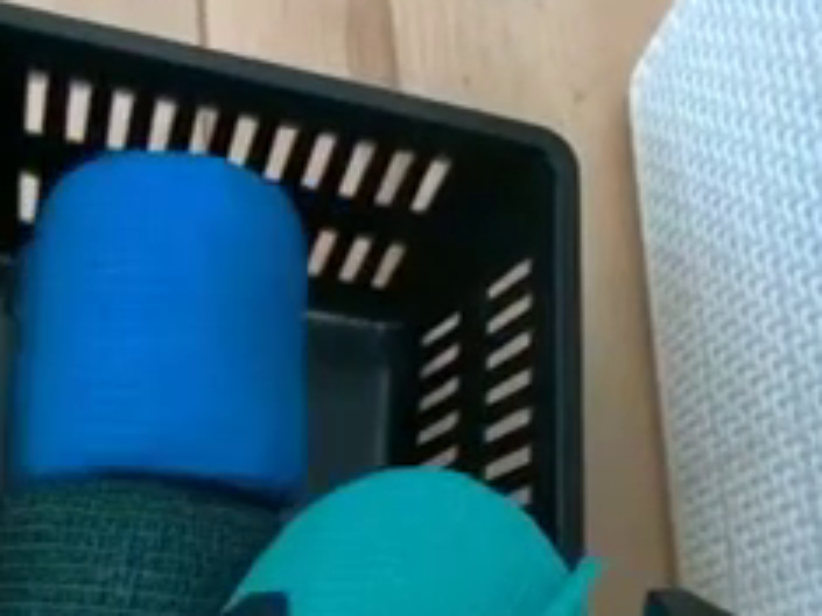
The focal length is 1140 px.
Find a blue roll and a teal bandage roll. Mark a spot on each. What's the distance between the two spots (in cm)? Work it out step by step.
Blue roll: at (166, 264), depth ~ 17.5 cm
Teal bandage roll: at (438, 600), depth ~ 13.5 cm
Offset across the image ~ 6.1 cm
Depth offset = 17.5 - 13.5 = 4.0 cm
Straight-line distance = sqrt(offset across the image**2 + depth offset**2) = sqrt(6.1**2 + 4.0**2) = 7.3 cm
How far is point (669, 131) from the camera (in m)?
0.242
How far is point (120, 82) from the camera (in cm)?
18.2
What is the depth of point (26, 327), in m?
0.180
